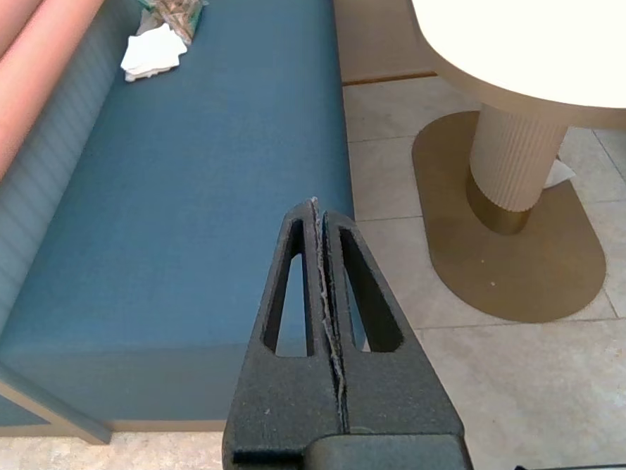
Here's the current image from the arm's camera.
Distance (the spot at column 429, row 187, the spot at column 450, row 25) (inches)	33.3
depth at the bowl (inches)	not found
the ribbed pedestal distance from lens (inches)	39.4
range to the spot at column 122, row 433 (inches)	37.3
